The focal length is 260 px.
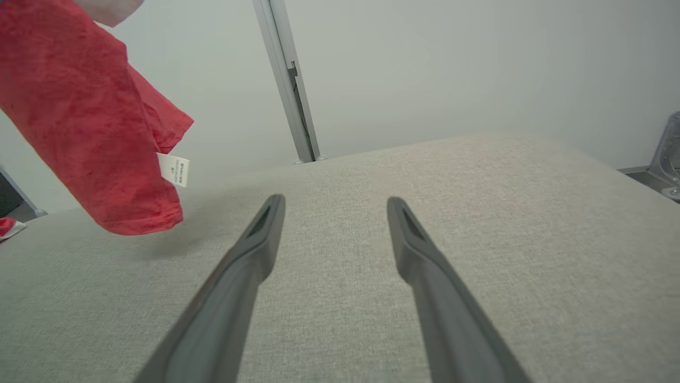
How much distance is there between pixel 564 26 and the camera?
56.0 centimetres

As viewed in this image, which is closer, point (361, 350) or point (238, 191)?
point (361, 350)

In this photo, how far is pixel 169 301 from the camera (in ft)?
0.739

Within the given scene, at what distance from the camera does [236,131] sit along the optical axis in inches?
28.24

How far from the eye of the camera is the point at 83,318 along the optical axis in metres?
0.226

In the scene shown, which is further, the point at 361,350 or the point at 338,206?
the point at 338,206

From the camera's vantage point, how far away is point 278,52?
615 millimetres

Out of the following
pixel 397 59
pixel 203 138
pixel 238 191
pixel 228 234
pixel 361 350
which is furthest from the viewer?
pixel 203 138

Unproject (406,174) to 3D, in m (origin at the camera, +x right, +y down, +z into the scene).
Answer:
(0.089, -0.020, 0.344)

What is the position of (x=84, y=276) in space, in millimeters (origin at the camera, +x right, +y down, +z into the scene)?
(-283, 98, 277)

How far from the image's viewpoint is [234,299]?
0.213 ft

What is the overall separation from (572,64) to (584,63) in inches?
1.11

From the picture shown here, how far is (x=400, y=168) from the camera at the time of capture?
361 millimetres

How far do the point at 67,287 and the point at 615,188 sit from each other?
1.950ft

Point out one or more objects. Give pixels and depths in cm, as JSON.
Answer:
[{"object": "metal post", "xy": [287, 80], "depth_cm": 64.8}, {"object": "garment", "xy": [90, 122], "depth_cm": 19.6}]

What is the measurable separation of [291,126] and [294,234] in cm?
49.5

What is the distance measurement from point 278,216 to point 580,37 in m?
0.832

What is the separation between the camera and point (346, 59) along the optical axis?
61.9cm
